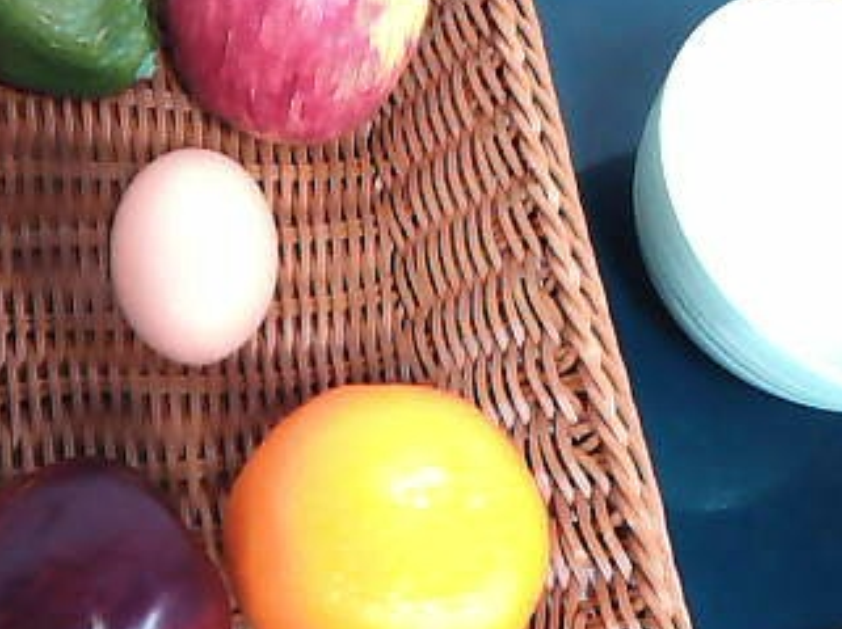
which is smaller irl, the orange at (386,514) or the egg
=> the egg
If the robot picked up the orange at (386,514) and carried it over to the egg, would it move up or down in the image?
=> up
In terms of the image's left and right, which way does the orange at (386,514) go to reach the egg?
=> left
